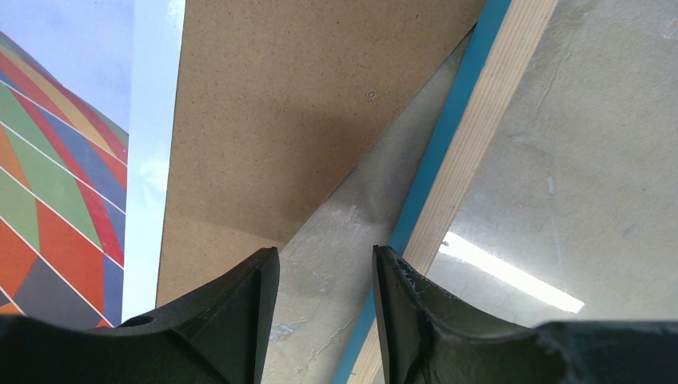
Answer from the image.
How far away is the brown hardboard at (281, 120) from the hand's fingertips?
=> It measures 2.3 inches.
